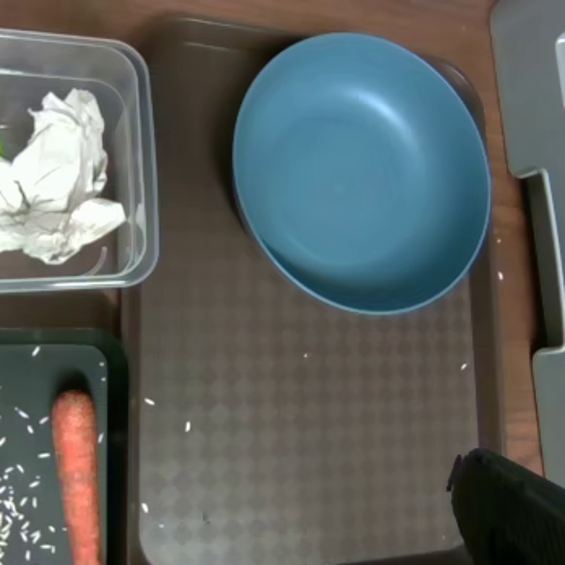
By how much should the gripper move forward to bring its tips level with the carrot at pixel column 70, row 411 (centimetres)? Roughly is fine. About 19 centimetres along the axis.
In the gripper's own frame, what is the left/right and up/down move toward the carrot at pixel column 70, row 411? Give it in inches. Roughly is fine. It's 3 inches left and 5 inches down in the gripper's frame.
